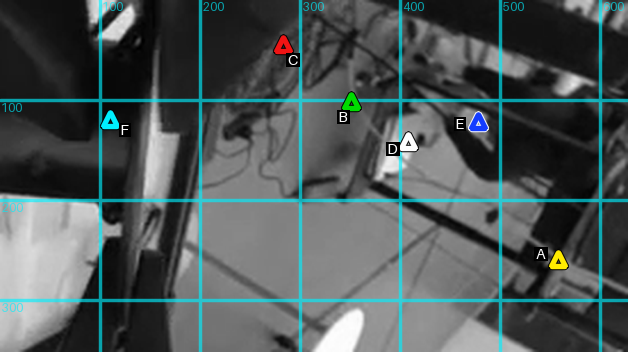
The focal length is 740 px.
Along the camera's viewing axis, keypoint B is 2.98 metres out.
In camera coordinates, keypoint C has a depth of 2.34 metres.
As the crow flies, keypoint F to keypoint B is 2.90 metres.
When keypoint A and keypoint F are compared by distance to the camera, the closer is keypoint F.
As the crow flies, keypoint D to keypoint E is 0.30 metres.
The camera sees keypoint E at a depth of 3.24 metres.
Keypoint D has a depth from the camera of 3.23 metres.
